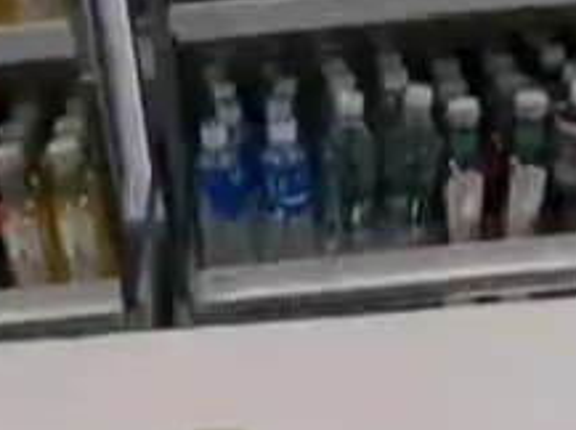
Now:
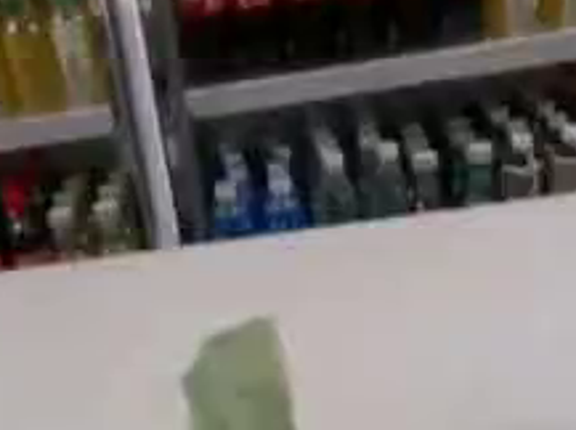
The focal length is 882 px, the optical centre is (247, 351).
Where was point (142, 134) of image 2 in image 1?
[110, 59]
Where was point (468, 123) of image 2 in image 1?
[516, 62]
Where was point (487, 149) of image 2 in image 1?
[539, 101]
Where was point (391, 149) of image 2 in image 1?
[422, 95]
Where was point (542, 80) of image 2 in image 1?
out of view
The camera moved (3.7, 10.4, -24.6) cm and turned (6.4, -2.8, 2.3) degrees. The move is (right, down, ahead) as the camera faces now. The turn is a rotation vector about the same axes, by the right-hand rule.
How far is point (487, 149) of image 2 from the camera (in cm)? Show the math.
In image 1: (539, 101)
Lens distortion: small
With the camera's turn undone = (539, 101) rotated by (-6.4, 2.8, -2.3) degrees = (571, 189)
Shift in x = 571 - 487 = 84 px
Pixels from centre = 571 - 247 = 324 px
Depth = (focal length * move right - pixels from centre * move ahead) / shift = (882 * 3.7 - 324 * (-24.6)) / 84 = (3263.4 - (-7970.4)) / 84 = 11233.8 / 84 = 133.7 cm
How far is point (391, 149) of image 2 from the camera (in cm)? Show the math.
In image 1: (422, 95)
Lens distortion: small
With the camera's turn undone = (422, 95) rotated by (-6.4, 2.8, -2.3) degrees = (454, 189)
Shift in x = 454 - 391 = 63 px
Pixels from centre = 454 - 247 = 207 px
Depth = (focal length * move right - pixels from centre * move ahead) / shift = (882 * 3.7 - 207 * (-24.6)) / 63 = (3263.4 - (-5092.2)) / 63 = 8355.6 / 63 = 132.6 cm
